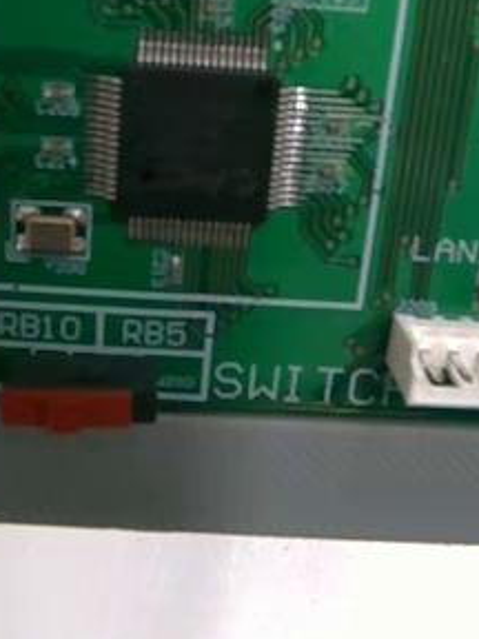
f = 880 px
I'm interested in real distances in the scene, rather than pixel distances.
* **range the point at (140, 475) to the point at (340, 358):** 1.7 cm
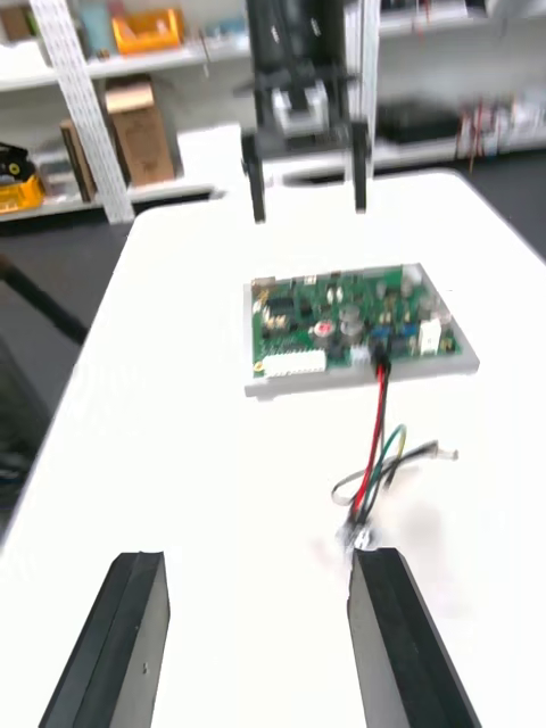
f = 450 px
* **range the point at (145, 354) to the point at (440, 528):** 44.7 cm
